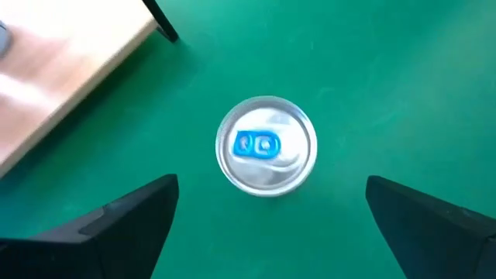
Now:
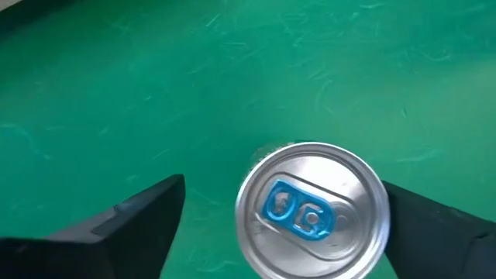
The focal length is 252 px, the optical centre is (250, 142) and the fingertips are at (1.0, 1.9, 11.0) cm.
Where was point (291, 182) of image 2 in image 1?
[245, 129]
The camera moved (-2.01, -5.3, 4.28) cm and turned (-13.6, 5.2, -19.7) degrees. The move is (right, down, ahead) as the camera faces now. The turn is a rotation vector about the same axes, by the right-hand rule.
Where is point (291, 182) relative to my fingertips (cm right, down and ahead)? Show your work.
In image 1: (245, 129)
Lens distortion: small
Corrected for the turn = (245, 129) rotated by (13.6, -5.2, 19.7) degrees = (237, 63)
Disparity in y = 63 - 182 = -119 px
Pixels from centre = 63 - 142 = -79 px
Depth = (focal length * move down - pixels from centre * move ahead) / disparity = (252 * (-5.3) - (-79) * 4.28) / (-119) = (-1335.6 - (-338.12)) / (-119) = -997.48 / (-119) = 8.4 cm
Right of the camera = (x - centre x) * depth / focal length = (291 - 250) * 8.4 / 252 = 1.4 cm
Down from the camera = (y - centre y) * depth / focal length = (182 - 142) * 8.4 / 252 = 1.3 cm
From the fingertips = (right, down, depth) - fingertips = (1.4, 1.3, 8.4) - (1.0, 1.9, 11.0) = (0.4, -0.6, -2.6) cm
Between the fingers? maybe
